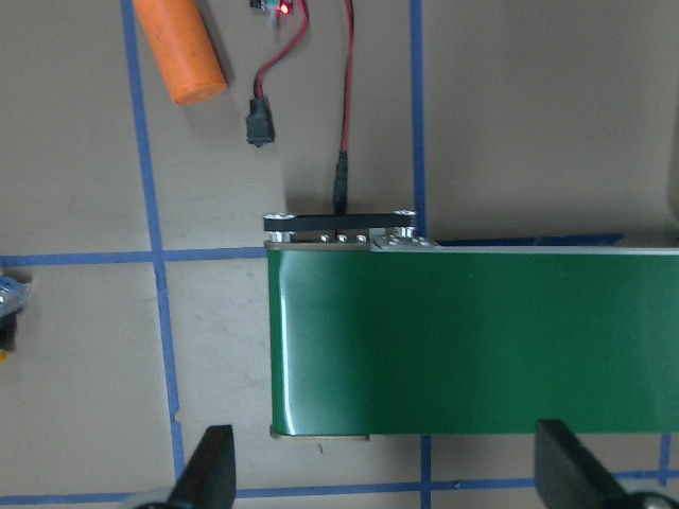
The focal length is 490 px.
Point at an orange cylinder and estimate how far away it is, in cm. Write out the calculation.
Position in the image: (173, 25)
Opposite edges: (154, 56), (207, 35)
Apparent size = √((207 − 154)² + (56 − 35)²) = 57 px
Actual size ≈ 4.4 cm
Distance = focal length × actual size ÷ apparent size = 490 × 4.4 ÷ 57 = 37.8 cm
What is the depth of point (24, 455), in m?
0.475
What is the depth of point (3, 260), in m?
0.442
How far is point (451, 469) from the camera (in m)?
0.489
